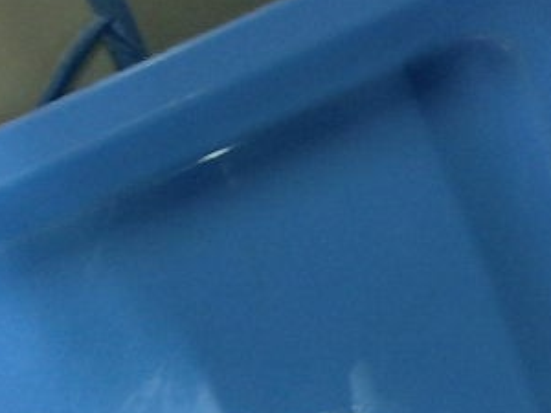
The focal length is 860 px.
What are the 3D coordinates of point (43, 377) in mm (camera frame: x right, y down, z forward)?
(-65, 48, 239)

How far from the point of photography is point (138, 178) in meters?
0.231

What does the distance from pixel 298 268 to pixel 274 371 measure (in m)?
0.030

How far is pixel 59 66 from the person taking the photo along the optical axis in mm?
234

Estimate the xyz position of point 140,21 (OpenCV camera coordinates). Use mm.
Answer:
(-35, -49, 233)

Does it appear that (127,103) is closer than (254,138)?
Yes

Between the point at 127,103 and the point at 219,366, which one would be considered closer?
the point at 127,103

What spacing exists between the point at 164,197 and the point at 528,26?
10.2 centimetres

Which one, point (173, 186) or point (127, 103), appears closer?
point (127, 103)

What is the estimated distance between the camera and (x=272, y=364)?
235mm

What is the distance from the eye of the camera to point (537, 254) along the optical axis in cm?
22.7

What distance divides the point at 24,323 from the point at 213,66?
0.304 feet

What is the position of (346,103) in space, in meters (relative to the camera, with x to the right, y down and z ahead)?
(0.018, -0.027, 0.226)

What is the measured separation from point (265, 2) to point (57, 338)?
10.7 centimetres

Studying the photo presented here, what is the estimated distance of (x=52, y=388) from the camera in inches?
9.41

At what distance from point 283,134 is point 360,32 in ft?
0.126

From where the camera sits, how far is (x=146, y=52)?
0.234 m

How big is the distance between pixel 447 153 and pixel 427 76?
21 mm

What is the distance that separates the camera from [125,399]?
9.40 inches

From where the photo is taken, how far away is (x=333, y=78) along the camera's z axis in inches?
8.65

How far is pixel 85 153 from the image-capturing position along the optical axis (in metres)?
0.205
